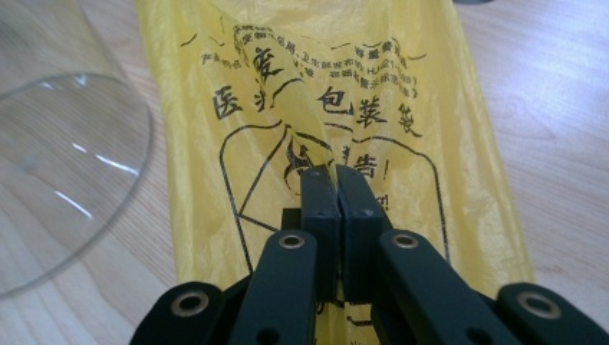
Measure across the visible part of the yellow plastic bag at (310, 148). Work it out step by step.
Physical size ~ 15.5 cm
Endpoints: (168, 148), (494, 148)
Apparent size = 494 - 168 = 326 px
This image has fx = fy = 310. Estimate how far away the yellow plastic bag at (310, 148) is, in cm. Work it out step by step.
Distance = focal length * physical size / apparent size = 310 * 15.5 / 326 = 14.7 cm
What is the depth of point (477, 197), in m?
0.118
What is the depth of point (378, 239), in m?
0.073
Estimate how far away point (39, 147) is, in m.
0.176
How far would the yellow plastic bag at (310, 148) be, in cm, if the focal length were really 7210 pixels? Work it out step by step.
Distance = focal length * physical size / apparent size = 7210 * 15.5 / 326 = 342.8 cm
